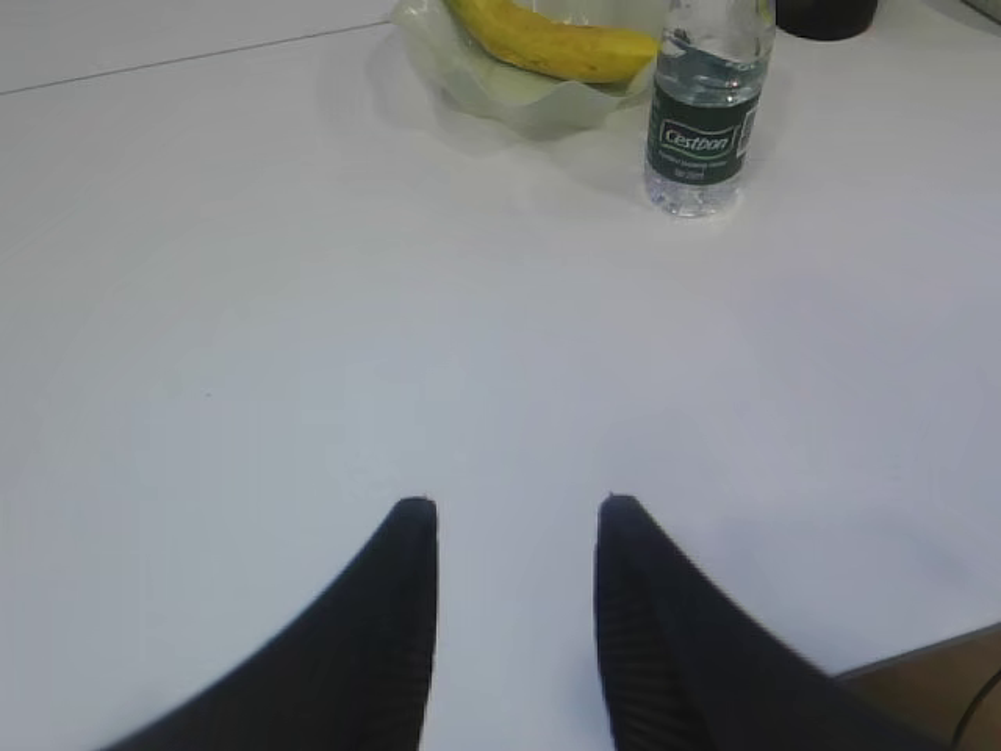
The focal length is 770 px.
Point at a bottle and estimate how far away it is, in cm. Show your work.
Position in the image: (713, 55)
Edges: (654, 94), (754, 113)
Span in the image = sqrt((754 - 654)^2 + (113 - 94)^2) = 102 px
Actual span ≈ 5.6 cm
Distance from the camera = focal length * actual span / span in the image = 770 * 5.6 / 102 = 42.3 cm
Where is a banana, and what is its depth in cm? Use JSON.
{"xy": [512, 32], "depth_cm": 57.7}
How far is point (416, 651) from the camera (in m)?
0.10
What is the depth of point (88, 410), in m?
0.42
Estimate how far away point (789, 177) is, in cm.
50.1
